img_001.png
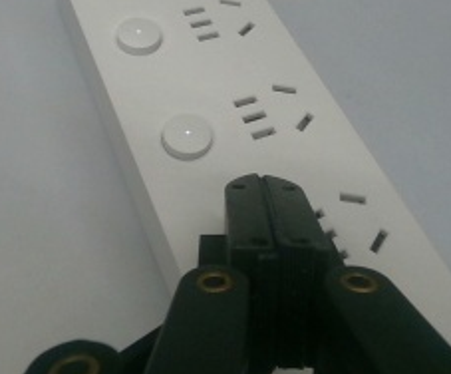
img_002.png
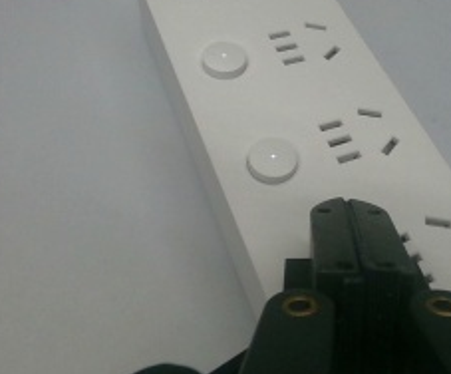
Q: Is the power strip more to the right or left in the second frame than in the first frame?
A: right
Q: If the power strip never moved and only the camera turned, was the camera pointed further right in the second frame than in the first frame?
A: no
